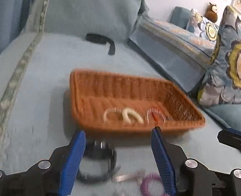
Q1. Which is closest to the camera between the silver clip at (x=130, y=176) and pixel (x=48, y=51)?
A1. the silver clip at (x=130, y=176)

Q2. What's the camera depth reading for the black strap at (x=101, y=40)?
A2. about 102.0cm

Q3. depth from camera for the brown wicker basket at (x=91, y=85)
A3. about 40.4cm

Q4. pixel (x=22, y=29) or the floral pillow at (x=239, y=68) nearer to camera
A4. the floral pillow at (x=239, y=68)

Q5. What's the camera depth reading for the black watch at (x=96, y=162)?
A5. about 26.0cm

